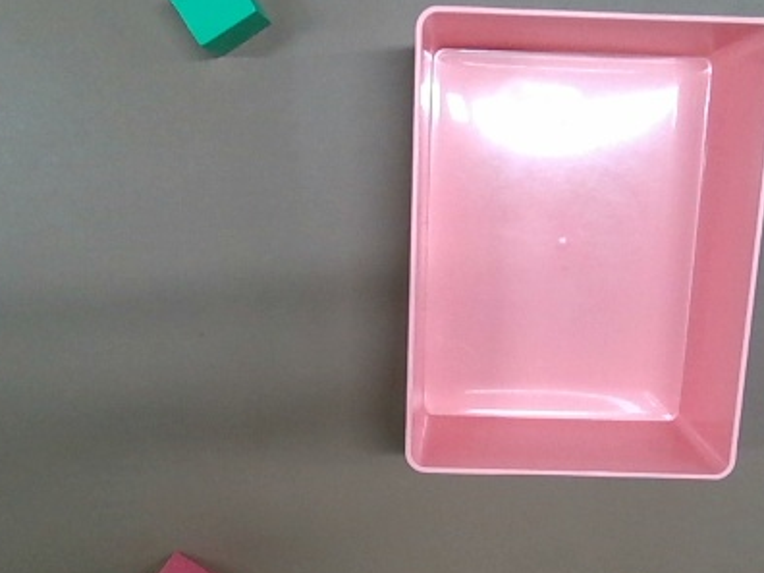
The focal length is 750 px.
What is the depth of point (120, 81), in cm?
58.2
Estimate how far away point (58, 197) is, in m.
0.601
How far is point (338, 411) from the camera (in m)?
0.638
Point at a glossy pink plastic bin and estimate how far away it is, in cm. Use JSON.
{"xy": [591, 147], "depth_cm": 58.8}
